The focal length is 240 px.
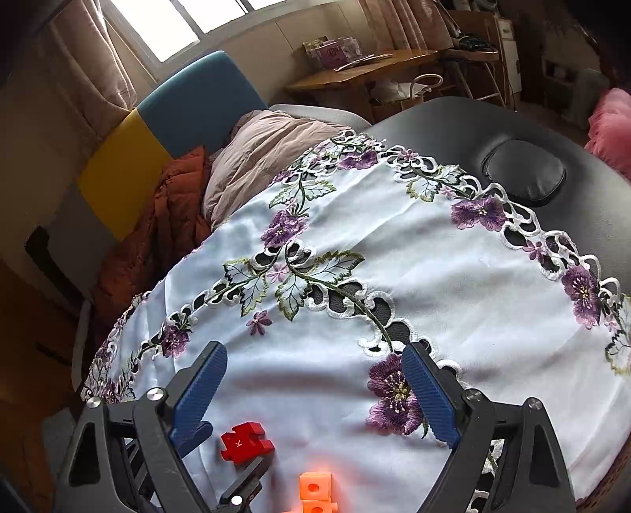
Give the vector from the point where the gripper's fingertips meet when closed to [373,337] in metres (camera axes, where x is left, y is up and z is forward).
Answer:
(-0.046, -0.011, 0.054)

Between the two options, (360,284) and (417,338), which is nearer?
(417,338)

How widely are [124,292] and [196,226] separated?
0.287 meters

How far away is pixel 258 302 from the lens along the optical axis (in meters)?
0.254

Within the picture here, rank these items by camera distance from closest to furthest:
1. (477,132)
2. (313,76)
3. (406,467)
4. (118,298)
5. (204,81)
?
(406,467), (477,132), (118,298), (204,81), (313,76)

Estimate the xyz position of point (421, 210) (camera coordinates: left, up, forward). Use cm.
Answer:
(-11.0, 6.8, 22.5)

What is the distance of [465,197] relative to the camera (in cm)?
21.0

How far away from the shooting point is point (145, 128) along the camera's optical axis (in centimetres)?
56.2

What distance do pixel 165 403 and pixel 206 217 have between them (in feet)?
1.783

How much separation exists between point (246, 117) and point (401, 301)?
0.771 m

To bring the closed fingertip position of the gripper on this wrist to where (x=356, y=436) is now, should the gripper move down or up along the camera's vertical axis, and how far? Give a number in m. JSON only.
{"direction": "down", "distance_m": 0.078}

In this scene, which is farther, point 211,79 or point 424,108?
point 211,79

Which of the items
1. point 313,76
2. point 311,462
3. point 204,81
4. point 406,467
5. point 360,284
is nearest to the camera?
point 406,467

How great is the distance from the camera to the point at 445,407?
0.065 meters

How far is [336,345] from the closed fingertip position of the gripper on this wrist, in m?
0.068

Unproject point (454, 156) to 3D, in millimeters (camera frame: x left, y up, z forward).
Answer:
(-181, 155, 248)

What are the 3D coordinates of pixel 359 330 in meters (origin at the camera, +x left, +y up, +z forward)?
(-0.037, -0.044, 0.191)

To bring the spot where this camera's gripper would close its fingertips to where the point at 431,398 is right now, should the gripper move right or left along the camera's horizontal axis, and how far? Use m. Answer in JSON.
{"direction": "right", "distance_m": 0.044}

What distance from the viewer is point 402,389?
150 millimetres

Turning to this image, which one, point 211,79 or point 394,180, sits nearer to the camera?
point 394,180

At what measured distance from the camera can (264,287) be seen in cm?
26.0

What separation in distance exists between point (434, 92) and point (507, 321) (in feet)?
3.268

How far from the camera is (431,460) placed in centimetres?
11.3

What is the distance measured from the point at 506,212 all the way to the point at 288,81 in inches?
44.92

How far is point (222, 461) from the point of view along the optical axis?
0.166 m

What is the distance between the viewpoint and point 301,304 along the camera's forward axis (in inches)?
9.00

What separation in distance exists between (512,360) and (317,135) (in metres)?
0.470
